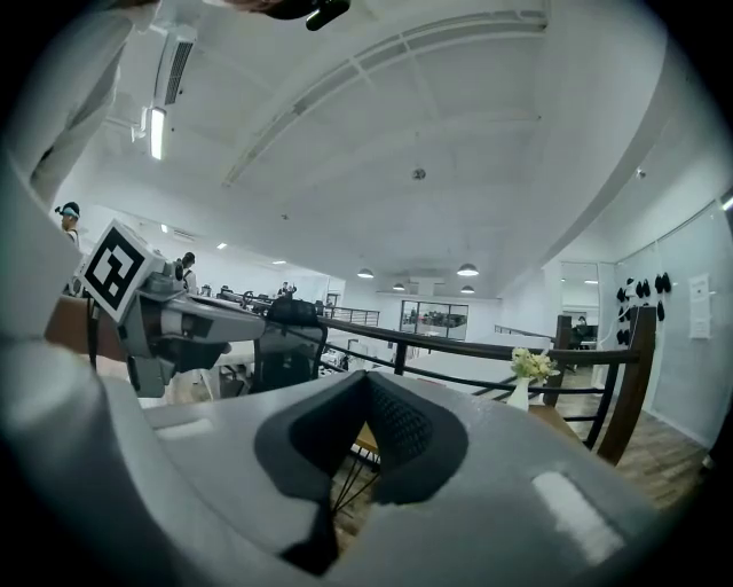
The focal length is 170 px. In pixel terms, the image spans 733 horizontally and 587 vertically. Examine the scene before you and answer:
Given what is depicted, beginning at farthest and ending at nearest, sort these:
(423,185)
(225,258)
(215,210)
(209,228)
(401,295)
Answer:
(401,295) > (225,258) > (209,228) > (215,210) > (423,185)

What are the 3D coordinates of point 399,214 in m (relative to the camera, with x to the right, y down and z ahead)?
(0.799, -1.758, 3.905)

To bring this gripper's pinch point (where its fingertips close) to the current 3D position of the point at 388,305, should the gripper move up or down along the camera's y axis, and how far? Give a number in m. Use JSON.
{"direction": "down", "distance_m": 0.607}

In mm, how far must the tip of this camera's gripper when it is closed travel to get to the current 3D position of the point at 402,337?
1070

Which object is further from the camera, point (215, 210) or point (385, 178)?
point (215, 210)

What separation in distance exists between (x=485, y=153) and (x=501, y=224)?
2.01m

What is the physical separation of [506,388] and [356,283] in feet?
18.89

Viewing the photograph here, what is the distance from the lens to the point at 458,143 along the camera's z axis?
1925mm

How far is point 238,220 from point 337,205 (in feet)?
9.36

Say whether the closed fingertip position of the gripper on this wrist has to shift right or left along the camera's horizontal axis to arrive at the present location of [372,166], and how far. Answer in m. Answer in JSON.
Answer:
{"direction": "right", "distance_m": 0.132}

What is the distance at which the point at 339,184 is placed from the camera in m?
3.19

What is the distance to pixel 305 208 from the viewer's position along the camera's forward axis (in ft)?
13.10

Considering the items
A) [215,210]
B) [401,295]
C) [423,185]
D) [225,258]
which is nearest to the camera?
[423,185]

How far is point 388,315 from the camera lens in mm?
6454

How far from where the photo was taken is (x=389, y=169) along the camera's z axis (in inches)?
105.91

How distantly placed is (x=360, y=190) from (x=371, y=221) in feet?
3.52

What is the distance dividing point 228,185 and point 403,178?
3.80m

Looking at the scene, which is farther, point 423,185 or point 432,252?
point 432,252

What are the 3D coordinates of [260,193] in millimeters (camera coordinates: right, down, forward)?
(-2527, -2288, 3463)

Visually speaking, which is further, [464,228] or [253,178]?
[464,228]

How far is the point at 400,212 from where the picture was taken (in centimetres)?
381.4

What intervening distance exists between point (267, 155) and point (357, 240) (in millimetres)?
3280

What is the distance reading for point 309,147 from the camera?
2.33m

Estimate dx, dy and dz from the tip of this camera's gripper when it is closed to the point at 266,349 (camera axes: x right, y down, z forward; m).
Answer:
(-0.664, 0.357, 0.929)

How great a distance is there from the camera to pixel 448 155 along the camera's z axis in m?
2.17

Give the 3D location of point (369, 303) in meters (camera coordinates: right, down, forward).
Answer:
(0.135, 0.559, 6.441)

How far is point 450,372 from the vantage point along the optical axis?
208.0 centimetres
